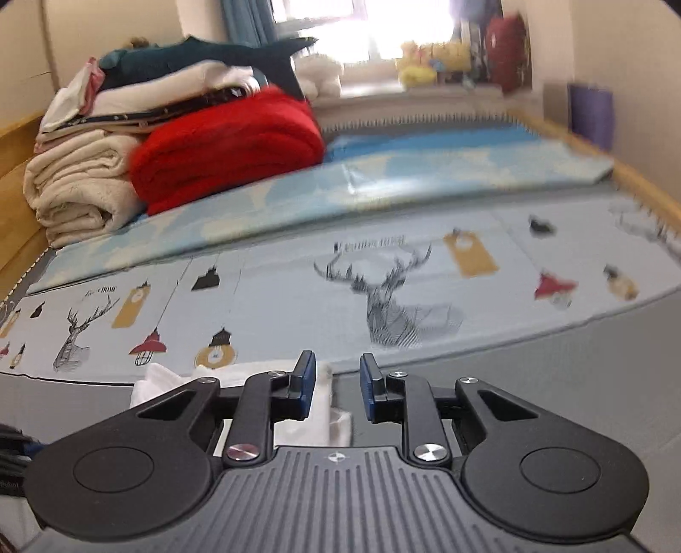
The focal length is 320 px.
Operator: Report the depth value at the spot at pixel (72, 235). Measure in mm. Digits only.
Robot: 874
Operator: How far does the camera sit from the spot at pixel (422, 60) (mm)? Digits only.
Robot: 1107
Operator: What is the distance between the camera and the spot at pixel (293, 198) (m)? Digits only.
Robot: 0.725
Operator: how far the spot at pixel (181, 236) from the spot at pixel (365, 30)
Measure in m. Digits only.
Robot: 1.869
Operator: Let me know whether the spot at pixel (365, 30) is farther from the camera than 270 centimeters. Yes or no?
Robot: No
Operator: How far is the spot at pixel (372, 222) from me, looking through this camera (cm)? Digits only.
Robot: 59.3
